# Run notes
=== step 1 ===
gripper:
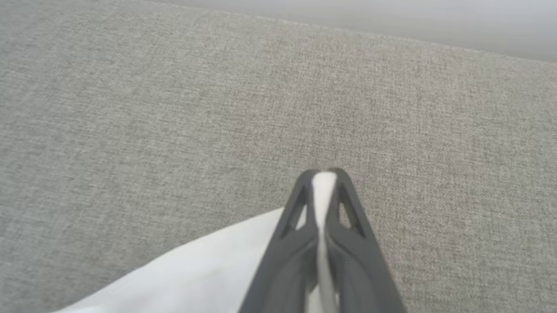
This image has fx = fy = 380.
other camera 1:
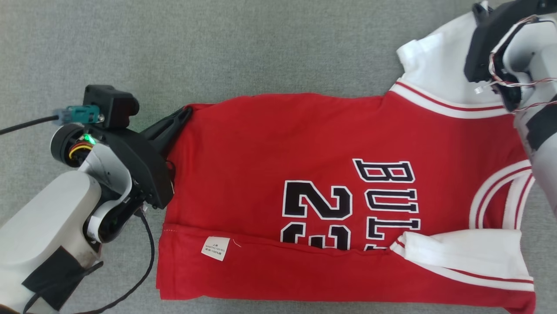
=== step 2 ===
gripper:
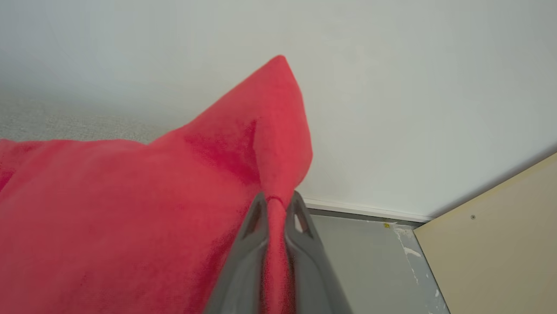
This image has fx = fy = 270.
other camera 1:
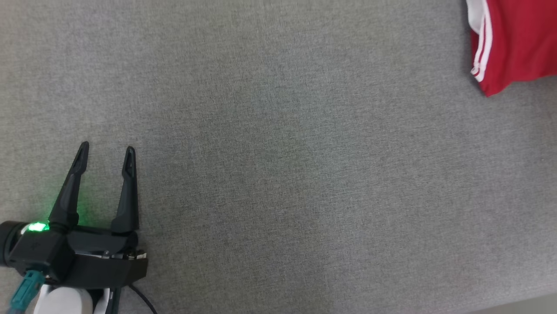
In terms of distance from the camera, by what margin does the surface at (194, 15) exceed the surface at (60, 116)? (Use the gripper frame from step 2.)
7.5 centimeters
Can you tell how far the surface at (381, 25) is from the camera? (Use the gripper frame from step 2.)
38.4 centimeters
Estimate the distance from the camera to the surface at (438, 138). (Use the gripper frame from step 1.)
12.4 centimeters
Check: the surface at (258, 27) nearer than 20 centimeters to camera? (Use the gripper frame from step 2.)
Nope
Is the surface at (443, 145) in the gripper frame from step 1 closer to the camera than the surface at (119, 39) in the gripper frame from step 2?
Yep
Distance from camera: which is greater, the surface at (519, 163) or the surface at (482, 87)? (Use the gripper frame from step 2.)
The surface at (519, 163)
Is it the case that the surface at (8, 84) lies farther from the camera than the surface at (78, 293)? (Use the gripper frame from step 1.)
Yep
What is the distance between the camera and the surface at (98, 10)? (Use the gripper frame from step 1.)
17.5 centimeters
